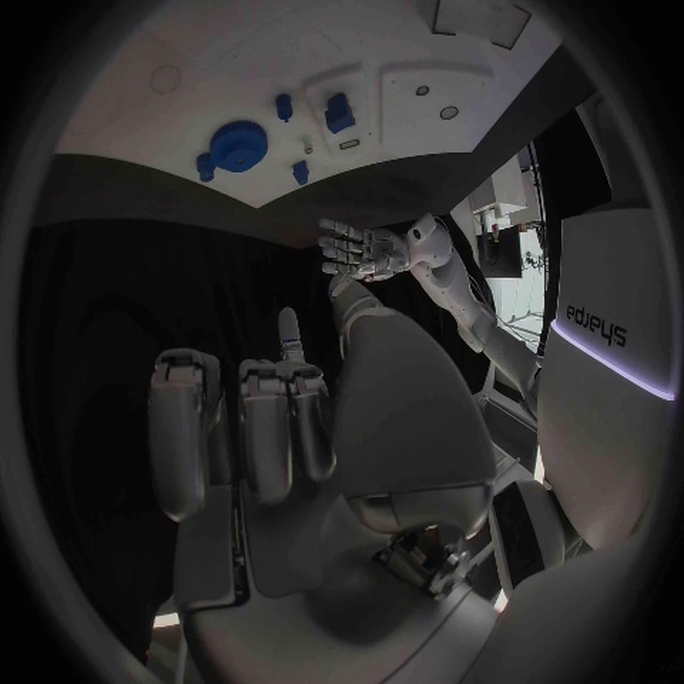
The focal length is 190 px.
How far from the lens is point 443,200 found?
17.30 inches

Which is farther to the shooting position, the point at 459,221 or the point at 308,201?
the point at 459,221

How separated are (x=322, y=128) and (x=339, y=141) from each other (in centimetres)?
3.1

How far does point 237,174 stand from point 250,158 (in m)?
0.065

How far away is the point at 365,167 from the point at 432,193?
23.9 centimetres

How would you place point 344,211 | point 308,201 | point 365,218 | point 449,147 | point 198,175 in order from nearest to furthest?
point 198,175 < point 449,147 < point 308,201 < point 344,211 < point 365,218

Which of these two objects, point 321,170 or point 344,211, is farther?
point 344,211

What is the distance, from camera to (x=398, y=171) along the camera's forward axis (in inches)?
11.22

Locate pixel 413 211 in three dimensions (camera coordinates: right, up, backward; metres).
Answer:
(0.243, 0.330, -0.529)

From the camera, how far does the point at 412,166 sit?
26.5cm

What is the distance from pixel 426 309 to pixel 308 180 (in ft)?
3.658

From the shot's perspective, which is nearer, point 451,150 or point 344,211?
point 451,150

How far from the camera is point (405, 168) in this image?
10.81 inches

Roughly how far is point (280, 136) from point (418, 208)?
48.8 centimetres

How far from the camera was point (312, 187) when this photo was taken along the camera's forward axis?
0.297 metres

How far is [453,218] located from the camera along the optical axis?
3.922 feet

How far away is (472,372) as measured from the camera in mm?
1310

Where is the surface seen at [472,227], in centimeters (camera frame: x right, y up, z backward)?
(113.4, 76.7, -126.8)

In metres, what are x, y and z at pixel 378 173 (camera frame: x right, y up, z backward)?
(0.072, 0.239, -0.285)

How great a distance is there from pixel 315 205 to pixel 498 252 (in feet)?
5.453

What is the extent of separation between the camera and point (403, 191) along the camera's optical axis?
1.237 feet

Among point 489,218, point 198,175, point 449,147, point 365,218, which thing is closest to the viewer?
point 198,175

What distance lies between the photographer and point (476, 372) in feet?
4.310
